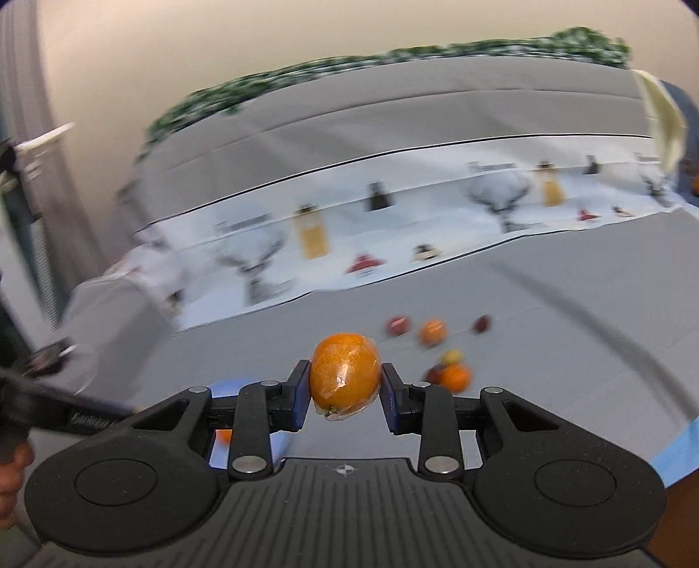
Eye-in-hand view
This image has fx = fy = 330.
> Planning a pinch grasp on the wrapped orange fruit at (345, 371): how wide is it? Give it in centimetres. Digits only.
2.8
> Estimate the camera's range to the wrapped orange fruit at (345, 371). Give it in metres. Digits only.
0.122
